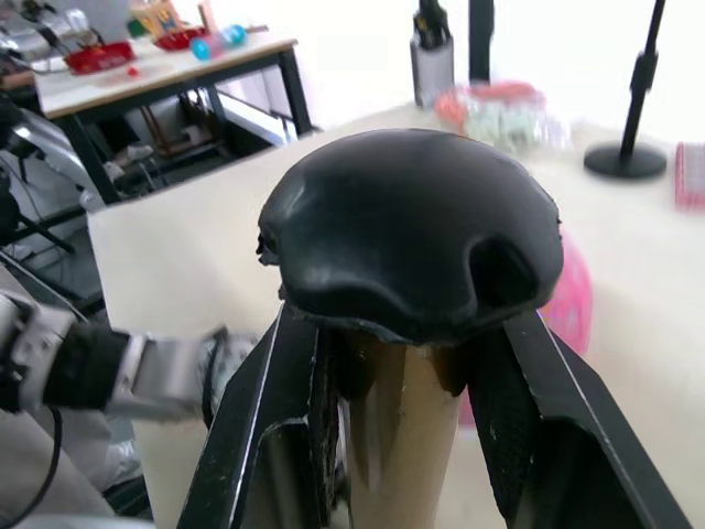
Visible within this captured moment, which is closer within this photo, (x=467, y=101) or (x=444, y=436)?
(x=444, y=436)

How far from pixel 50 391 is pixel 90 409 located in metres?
0.03

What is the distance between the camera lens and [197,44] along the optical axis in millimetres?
1398

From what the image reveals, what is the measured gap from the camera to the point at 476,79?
3.358 feet

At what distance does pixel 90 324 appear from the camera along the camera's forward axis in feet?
1.00

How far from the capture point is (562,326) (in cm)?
26.5

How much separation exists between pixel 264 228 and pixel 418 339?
0.093ft

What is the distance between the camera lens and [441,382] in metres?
0.08

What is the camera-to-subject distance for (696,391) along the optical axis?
1.062ft

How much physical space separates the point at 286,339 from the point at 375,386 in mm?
18

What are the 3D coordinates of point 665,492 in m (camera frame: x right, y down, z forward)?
(0.040, 0.029, 0.053)

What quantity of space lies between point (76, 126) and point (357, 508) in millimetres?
1472

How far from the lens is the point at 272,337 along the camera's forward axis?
70 millimetres

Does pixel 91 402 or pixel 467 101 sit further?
pixel 467 101

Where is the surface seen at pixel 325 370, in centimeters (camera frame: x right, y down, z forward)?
(-0.4, 1.8, 7.1)

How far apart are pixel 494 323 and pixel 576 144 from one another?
701 millimetres

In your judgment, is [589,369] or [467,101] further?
[467,101]

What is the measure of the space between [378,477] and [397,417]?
0.89 inches

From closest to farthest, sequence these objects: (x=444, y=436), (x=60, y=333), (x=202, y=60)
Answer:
1. (x=444, y=436)
2. (x=60, y=333)
3. (x=202, y=60)

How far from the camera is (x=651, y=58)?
508 millimetres

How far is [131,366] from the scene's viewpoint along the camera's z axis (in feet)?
0.99

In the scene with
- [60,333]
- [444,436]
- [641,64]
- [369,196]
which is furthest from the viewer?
[641,64]

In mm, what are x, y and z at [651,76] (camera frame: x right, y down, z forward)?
(371, -228, 518)
